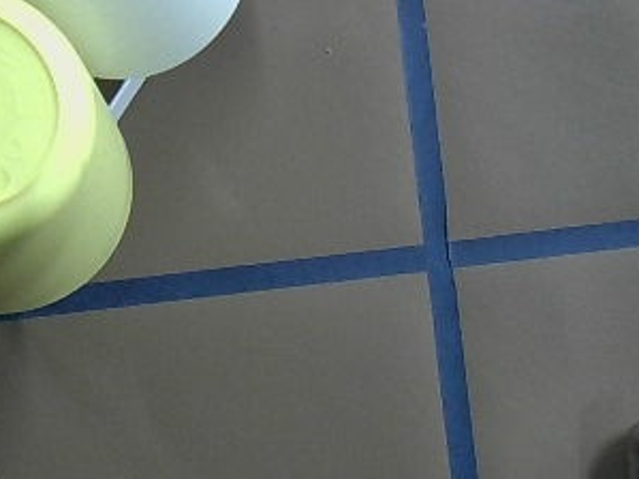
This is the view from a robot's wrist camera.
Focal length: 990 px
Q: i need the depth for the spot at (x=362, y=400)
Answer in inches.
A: 14.2 inches
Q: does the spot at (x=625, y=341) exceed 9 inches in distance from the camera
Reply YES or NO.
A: YES
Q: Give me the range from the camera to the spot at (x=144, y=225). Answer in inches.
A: 14.4 inches
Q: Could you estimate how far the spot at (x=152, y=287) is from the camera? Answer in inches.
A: 14.4 inches
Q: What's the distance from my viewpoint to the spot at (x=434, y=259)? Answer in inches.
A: 14.3 inches
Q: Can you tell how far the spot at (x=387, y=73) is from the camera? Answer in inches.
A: 14.4 inches
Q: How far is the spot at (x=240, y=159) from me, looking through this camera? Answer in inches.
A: 14.4 inches
